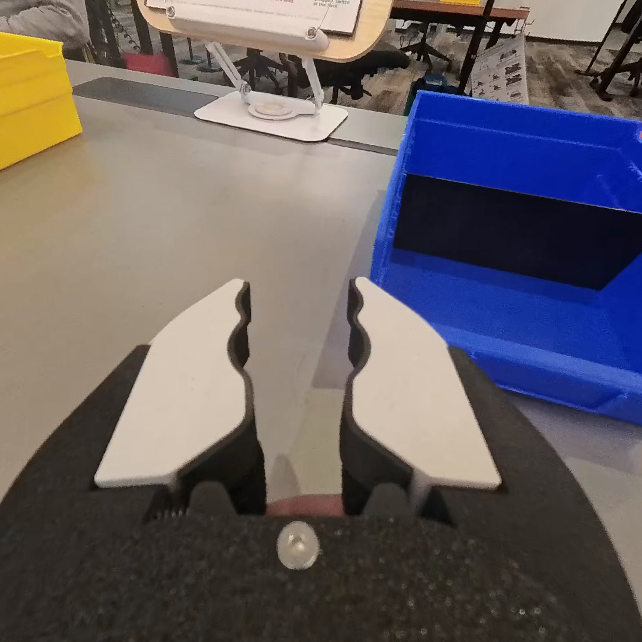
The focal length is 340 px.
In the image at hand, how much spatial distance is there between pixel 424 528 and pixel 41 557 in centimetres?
5.7

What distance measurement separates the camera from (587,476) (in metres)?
0.211

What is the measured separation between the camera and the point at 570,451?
220 millimetres

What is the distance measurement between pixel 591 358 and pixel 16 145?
0.617 m

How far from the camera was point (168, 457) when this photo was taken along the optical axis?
0.064 m

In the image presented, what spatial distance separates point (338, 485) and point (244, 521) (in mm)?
153

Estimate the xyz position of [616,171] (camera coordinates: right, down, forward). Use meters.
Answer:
(0.283, -0.145, 0.343)

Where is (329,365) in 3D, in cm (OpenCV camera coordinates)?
(0.4, 3.0, 24.4)

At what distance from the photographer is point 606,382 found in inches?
7.54

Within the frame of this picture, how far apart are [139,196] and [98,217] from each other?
2.08 inches

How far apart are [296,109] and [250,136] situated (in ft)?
0.403

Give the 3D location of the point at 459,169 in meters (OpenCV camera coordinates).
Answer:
(0.156, -0.176, 0.397)

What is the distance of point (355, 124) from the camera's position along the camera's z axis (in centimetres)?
56.0

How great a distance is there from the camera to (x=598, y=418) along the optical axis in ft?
0.777

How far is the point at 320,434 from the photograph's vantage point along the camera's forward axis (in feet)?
0.691

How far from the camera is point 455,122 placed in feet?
1.206

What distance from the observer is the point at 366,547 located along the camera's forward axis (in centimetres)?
5.1

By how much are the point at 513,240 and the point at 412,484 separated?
293 millimetres
